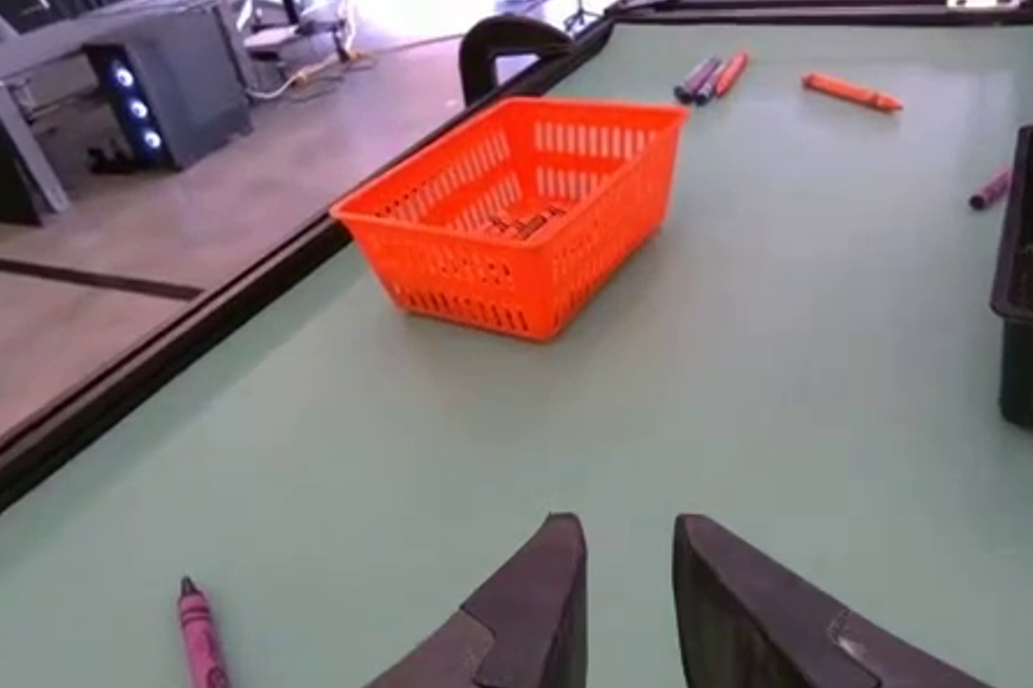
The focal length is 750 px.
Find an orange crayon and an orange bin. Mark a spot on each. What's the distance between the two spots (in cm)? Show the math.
Orange crayon: at (821, 82), depth ≈ 55.6 cm
Orange bin: at (492, 191), depth ≈ 43.7 cm
Offset across the image ≈ 26.3 cm
Depth offset = 55.6 − 43.7 = 11.9 cm
Distance = √(offset across the image² + depth offset²) = √(26.3² + 11.9²) = 28.9 cm
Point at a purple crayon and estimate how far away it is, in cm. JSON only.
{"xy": [204, 647], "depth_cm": 23.8}
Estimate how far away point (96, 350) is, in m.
1.820
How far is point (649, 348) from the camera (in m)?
0.344
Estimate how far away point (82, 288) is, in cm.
209.9
